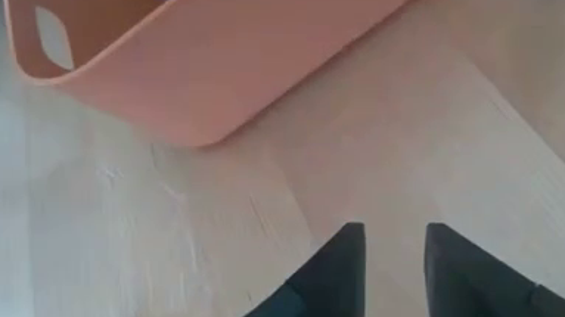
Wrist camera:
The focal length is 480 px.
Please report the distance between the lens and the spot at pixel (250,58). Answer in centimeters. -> approx. 19.9 centimeters
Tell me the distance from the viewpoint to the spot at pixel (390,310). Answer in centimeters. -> approx. 16.4 centimeters
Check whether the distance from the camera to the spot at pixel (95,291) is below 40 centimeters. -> yes
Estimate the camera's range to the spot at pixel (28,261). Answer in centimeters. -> approx. 26.9 centimeters
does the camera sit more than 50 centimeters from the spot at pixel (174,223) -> no
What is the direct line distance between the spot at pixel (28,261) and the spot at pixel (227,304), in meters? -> approx. 0.131 meters
